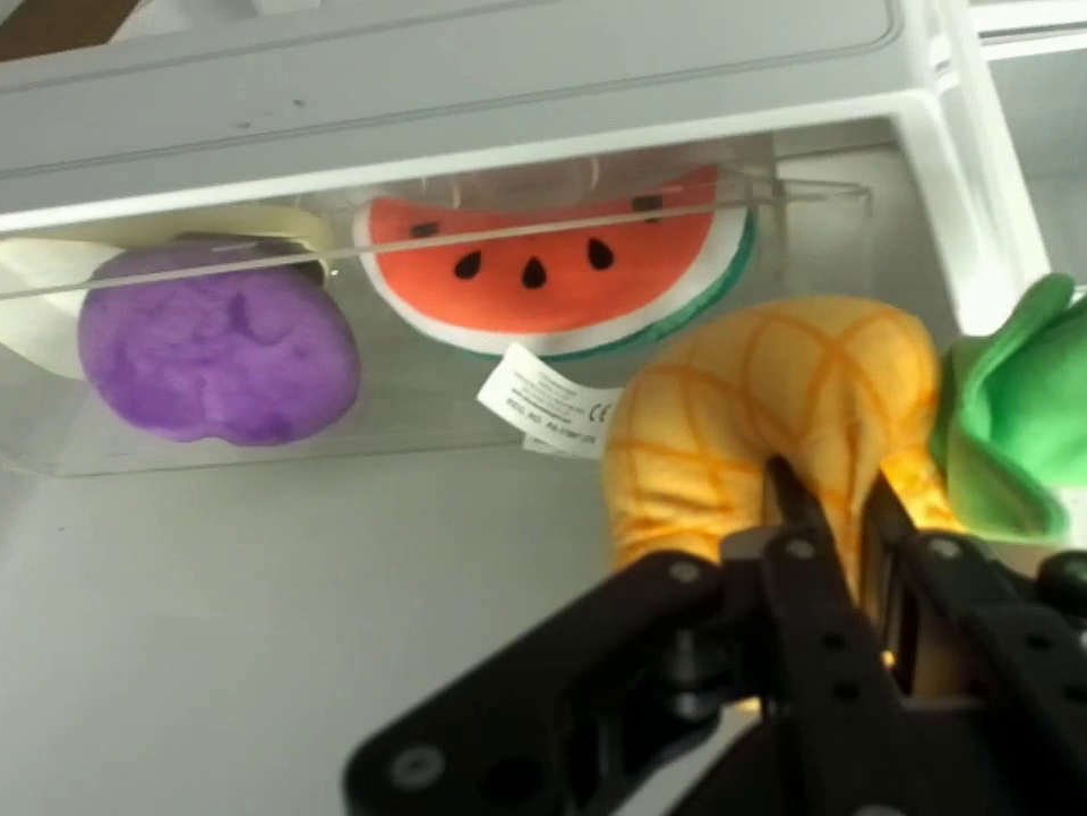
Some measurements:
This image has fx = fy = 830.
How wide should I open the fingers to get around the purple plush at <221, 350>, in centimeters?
about 5.3 cm
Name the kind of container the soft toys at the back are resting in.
A clear plastic bin
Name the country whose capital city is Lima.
Lima is the capital of Peru.
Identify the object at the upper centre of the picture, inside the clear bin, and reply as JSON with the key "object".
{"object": "watermelon-slice plush"}
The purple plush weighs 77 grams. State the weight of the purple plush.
77 grams
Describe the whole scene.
A black gripper is reaching toward a yellow-orange plush with a criss-cross pattern and green leaves. Behind it, a clear plastic bin with a white frame holds a red watermelon-slice plush and a rounded purple plush. The surroundings are mostly white and pale grey.
